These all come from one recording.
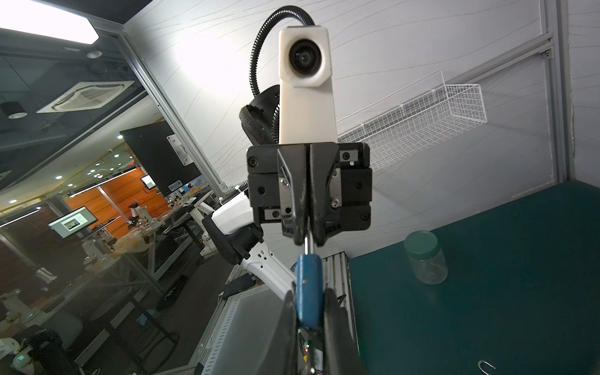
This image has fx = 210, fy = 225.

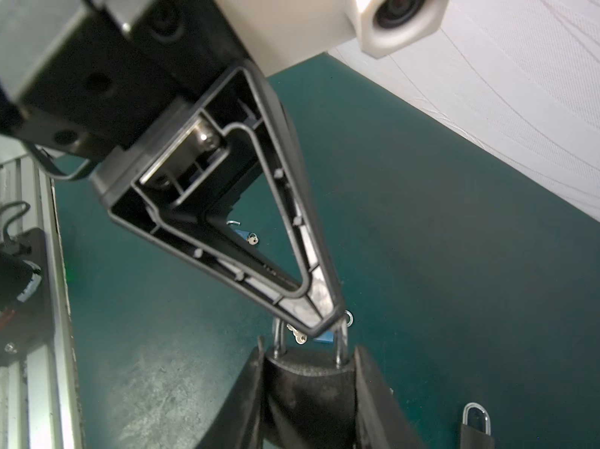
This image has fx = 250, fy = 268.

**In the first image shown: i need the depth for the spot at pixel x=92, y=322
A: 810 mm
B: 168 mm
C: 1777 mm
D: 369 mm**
C

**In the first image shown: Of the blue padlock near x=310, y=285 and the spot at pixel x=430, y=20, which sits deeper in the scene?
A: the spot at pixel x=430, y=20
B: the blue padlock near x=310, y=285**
A

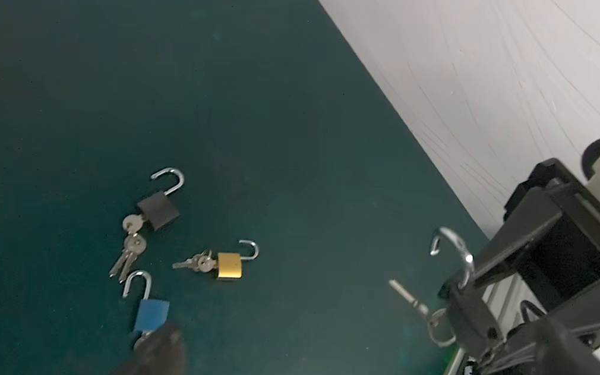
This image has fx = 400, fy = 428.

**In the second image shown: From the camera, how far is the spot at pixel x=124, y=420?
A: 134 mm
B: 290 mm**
B

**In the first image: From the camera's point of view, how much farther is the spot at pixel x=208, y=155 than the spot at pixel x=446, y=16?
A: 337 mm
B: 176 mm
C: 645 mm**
B

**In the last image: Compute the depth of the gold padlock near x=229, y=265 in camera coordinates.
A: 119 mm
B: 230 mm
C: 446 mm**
C

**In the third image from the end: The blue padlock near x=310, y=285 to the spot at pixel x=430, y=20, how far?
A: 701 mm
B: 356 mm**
A

